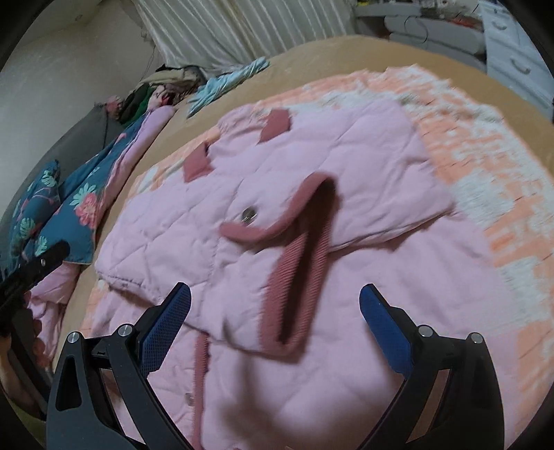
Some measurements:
Depth to the point at (205,275), please. Roughly is fine.
Answer: 186mm
Say the depth of the point at (401,144). Roughly is fine.
Answer: 176mm
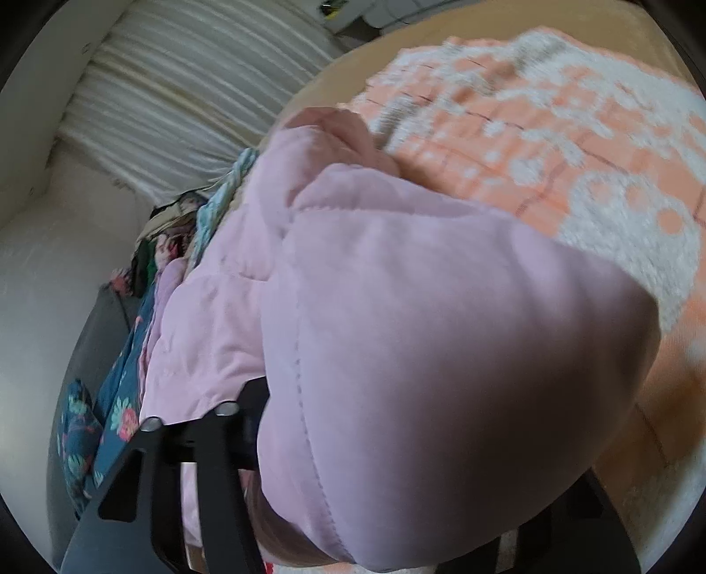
Depth to the point at (185,190), please. Roughly is fine.
Answer: 2111mm
Say the depth of the point at (199,131). Roughly is fine.
Answer: 1834mm
